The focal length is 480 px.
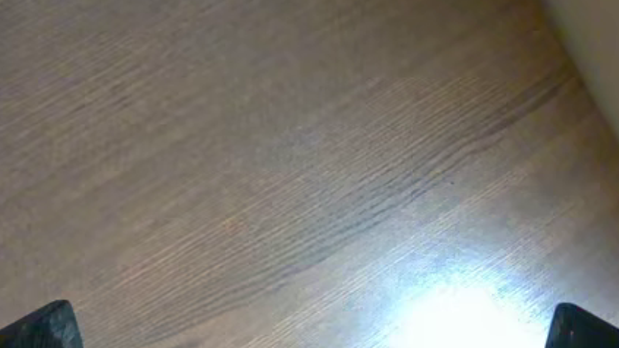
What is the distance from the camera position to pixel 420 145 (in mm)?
369

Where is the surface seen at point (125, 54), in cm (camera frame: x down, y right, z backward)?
(-8.5, -13.1, -33.4)

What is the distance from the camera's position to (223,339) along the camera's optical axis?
349 mm

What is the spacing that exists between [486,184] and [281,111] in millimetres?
173

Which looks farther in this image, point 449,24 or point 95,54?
point 449,24

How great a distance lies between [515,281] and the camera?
15.11 inches

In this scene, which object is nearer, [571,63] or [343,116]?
[343,116]

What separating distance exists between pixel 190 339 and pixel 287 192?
12.6 centimetres

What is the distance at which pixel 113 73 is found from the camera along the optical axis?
0.333m

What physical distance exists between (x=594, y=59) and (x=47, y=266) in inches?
17.18

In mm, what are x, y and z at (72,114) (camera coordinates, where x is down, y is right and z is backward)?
(-41, -165, -329)

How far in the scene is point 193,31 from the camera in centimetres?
34.0

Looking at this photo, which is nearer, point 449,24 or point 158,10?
point 158,10

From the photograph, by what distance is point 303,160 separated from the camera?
13.97 inches

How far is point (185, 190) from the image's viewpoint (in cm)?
34.2

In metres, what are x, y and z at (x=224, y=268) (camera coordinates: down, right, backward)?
(0.068, -0.061, -0.348)

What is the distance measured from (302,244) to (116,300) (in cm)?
13.6

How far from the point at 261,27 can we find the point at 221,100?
62mm

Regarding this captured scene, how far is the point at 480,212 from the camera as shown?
0.378 metres

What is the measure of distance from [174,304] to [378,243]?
15.5 cm

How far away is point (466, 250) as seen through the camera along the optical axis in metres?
0.377
